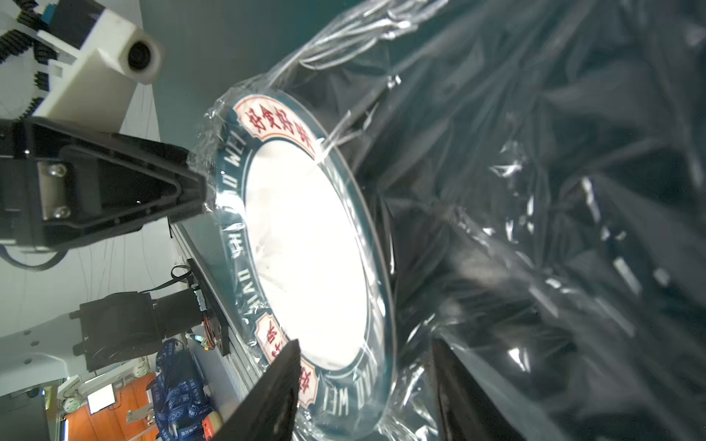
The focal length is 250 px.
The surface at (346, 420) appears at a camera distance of 135mm.
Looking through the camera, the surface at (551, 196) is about 75mm away.
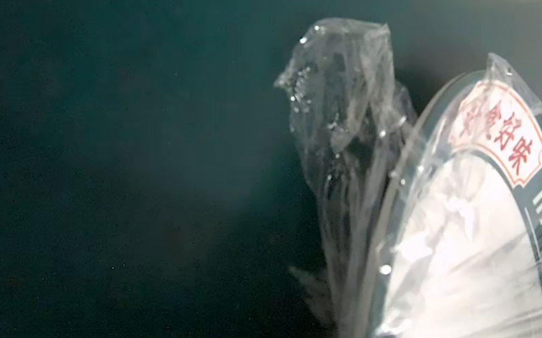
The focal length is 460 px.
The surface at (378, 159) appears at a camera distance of 96mm.
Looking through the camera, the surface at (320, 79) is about 92mm away.
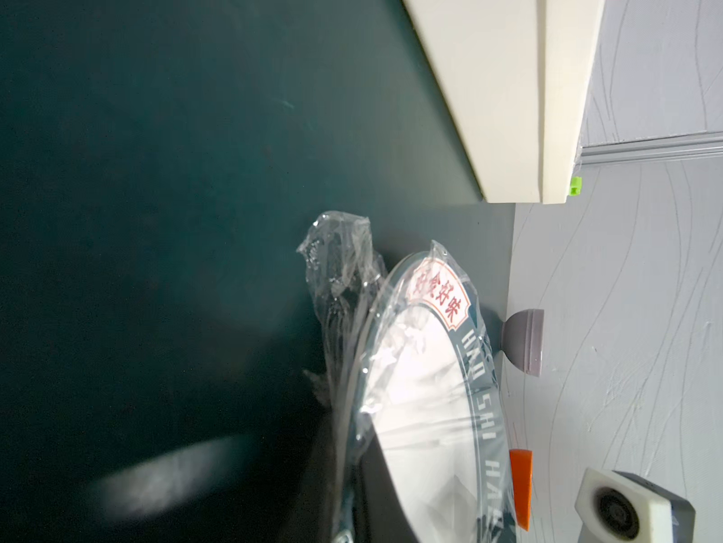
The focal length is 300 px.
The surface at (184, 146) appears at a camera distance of 57mm.
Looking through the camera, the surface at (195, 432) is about 64mm away.
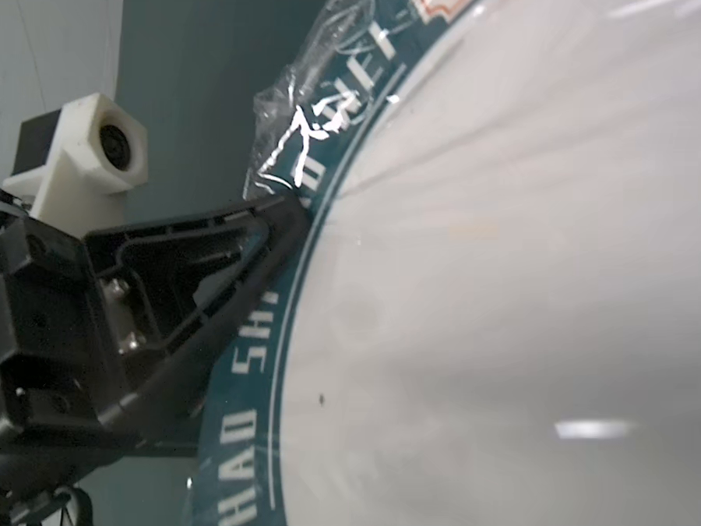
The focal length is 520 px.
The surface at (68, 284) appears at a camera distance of 161mm.
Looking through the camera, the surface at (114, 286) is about 165mm away.
